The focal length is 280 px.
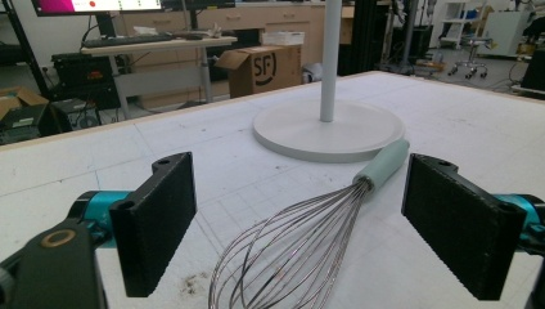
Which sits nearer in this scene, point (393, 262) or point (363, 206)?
point (393, 262)

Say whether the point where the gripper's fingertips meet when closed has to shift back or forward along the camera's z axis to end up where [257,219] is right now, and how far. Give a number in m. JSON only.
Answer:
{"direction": "forward", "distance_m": 0.122}

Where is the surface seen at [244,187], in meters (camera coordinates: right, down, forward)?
(-0.028, 0.033, 0.278)

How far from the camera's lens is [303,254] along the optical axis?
0.20 m

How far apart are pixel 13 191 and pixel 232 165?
0.22 m

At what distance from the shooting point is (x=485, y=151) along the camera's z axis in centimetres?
33.2

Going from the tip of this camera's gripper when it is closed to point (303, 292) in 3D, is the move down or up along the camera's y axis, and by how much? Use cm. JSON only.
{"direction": "down", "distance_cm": 7.9}

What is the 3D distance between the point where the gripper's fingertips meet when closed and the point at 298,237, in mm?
118

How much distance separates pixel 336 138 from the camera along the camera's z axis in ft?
1.15

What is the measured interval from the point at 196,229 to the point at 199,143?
166mm

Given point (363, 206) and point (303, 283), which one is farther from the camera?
point (363, 206)

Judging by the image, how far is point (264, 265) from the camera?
193 millimetres

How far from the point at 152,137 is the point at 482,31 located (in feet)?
17.73

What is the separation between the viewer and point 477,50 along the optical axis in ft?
13.90

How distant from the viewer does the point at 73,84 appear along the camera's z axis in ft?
7.68

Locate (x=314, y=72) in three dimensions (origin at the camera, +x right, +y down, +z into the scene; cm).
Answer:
(38.6, -76.1, 260.1)

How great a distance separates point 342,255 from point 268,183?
4.33 inches

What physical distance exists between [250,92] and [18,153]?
1.66m

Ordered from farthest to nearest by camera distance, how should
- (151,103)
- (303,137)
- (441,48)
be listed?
1. (441,48)
2. (151,103)
3. (303,137)

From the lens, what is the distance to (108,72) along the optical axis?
7.826 ft

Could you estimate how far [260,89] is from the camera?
195.6 cm

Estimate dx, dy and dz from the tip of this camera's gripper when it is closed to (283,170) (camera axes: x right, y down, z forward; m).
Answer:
(0.002, 0.010, 0.191)

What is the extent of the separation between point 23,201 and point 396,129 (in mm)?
420

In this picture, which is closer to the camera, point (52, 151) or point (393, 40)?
point (52, 151)

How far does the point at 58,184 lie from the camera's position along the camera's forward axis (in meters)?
0.29

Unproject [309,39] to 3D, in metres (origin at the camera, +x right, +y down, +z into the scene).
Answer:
(0.408, -1.295, 3.133)

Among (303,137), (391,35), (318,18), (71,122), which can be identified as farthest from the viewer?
(391,35)
